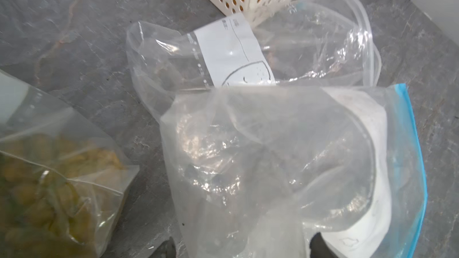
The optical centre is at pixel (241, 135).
How is the white label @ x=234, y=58 positioned relative to the gripper's fingertips? Answer with x, y, z in cm, where the camera axes are x right, y down, z forward.
(-0.8, -14.4, 13.9)
